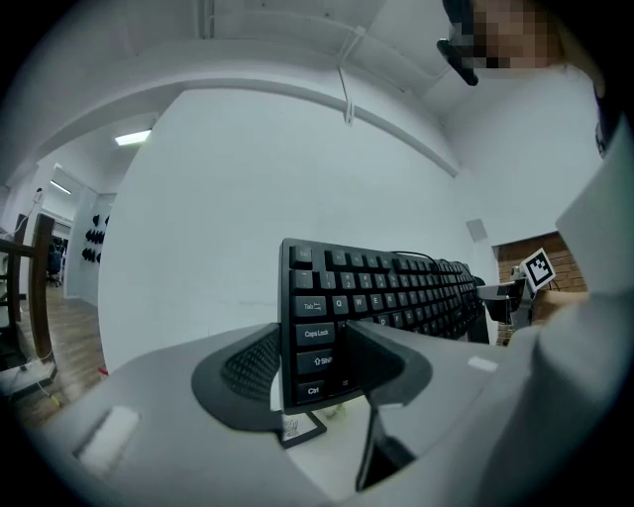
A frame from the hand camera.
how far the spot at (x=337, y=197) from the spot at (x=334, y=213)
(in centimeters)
7.7 cm
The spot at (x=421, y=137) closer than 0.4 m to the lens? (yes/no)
no
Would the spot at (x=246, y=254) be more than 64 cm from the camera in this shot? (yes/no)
no
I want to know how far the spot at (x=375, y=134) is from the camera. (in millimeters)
773 mm
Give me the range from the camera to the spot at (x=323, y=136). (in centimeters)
63.8 cm
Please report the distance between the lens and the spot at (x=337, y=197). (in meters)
0.605 m
